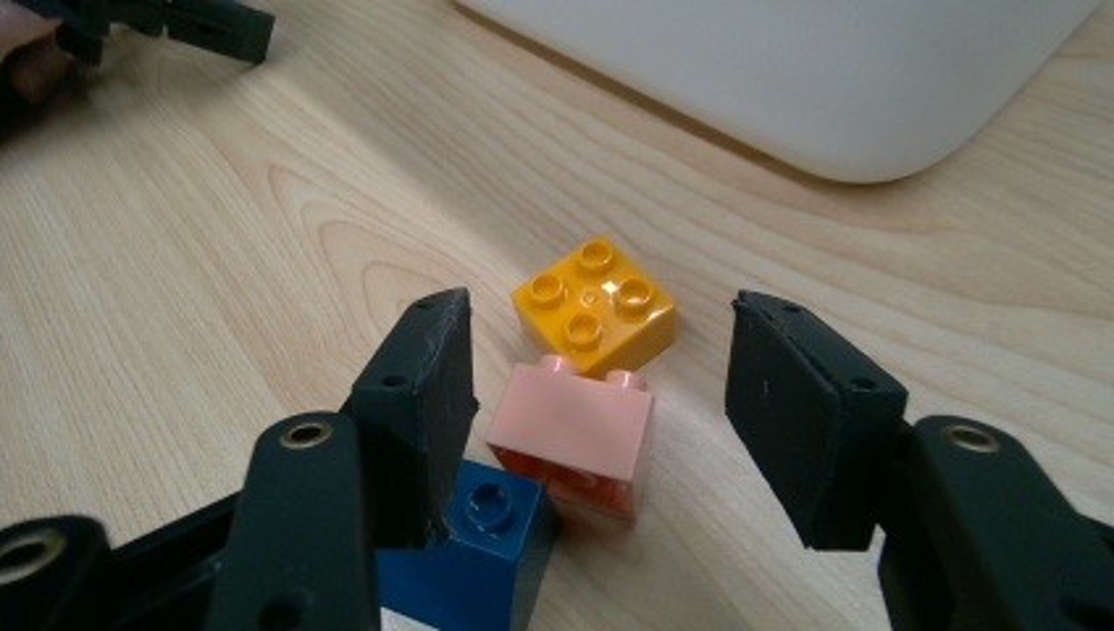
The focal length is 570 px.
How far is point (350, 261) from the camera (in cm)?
19.5
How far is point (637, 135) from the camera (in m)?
0.21
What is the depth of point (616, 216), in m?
0.19
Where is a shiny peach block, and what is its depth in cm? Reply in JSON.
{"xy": [571, 424], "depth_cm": 11.8}
